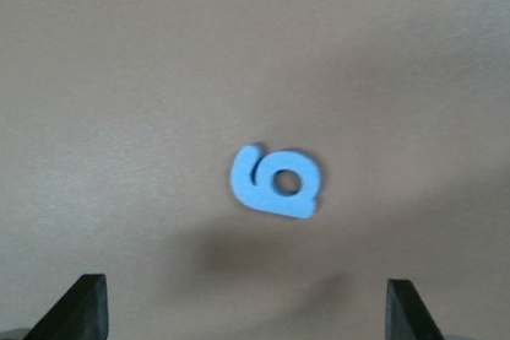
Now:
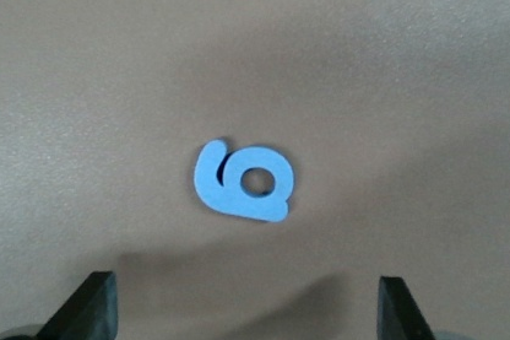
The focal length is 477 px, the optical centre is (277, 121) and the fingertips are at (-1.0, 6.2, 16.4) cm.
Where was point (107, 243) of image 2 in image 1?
[162, 234]
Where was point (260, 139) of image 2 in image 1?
[290, 144]
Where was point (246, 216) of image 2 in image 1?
[277, 213]
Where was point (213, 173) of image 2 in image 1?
[247, 174]
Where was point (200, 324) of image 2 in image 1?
[231, 309]
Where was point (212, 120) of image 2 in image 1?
[248, 128]
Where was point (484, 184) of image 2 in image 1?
out of view
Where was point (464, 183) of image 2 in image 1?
[490, 186]
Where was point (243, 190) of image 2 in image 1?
[273, 190]
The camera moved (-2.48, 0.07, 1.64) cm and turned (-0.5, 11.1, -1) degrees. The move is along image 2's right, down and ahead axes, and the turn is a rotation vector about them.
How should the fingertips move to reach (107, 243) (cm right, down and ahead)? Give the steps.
Same point in image 1: (162, 234)
Lens distortion: small
Corrected for the turn = (162, 234) rotated by (0.5, -11.1, 1) degrees = (56, 234)
Parallax in x = 56 − 107 = -51 px
Pixels from centre = 56 − 277 = -221 px
Depth = (focal length × move right − pixels from centre × move ahead) / parallax = (477 × (-2.48) − (-221) × 1.64) / (-51) = (-1182.96 − (-362.44)) / (-51) = -820.52 / (-51) = 16.1 cm
Right of the camera = (x − centre x) × depth / focal length = (107 − 277) × 16.1 / 477 = -5.7 cm
Down from the camera = (y − centre y) × depth / focal length = (243 − 121) × 16.1 / 477 = 4.1 cm
Offset = (right, down, depth) − fingertips = (-5.7, 4.1, 16.1) − (-1.0, 6.2, 16.4) = (-4.7, -2.1, -0.3) cm
Between the fingers? no
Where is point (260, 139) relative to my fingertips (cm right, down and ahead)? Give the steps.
Same point in image 1: (290, 144)
Lens distortion: small
Corrected for the turn = (290, 144) rotated by (0.5, -11.1, 1) degrees = (196, 140)
Parallax in x = 196 − 260 = -64 px
Pixels from centre = 196 − 277 = -81 px
Depth = (focal length × move right − pixels from centre × move ahead) / parallax = (477 × (-2.48) − (-81) × 1.64) / (-64) = (-1182.96 − (-132.84)) / (-64) = -1050.12 / (-64) = 16.4 cm
Right of the camera = (x − centre x) × depth / focal length = (260 − 277) × 16.4 / 477 = -0.6 cm
Down from the camera = (y − centre y) × depth / focal length = (139 − 121) × 16.4 / 477 = 0.6 cm
Offset = (right, down, depth) − fingertips = (-0.6, 0.6, 16.4) − (-1.0, 6.2, 16.4) = (0.4, -5.6, 0.0) cm
Between the fingers? no
